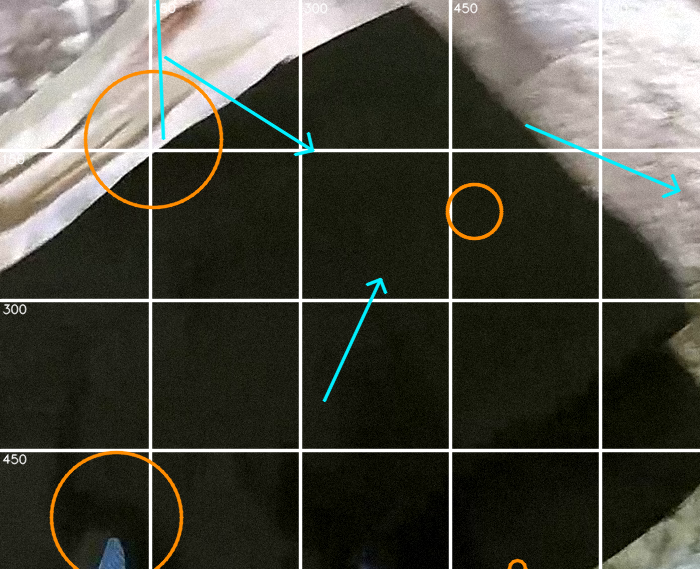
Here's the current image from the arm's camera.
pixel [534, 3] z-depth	185 mm
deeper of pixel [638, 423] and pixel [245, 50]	pixel [245, 50]
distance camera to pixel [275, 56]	264 mm
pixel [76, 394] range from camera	160 mm
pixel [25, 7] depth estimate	418 mm
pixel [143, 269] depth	179 mm
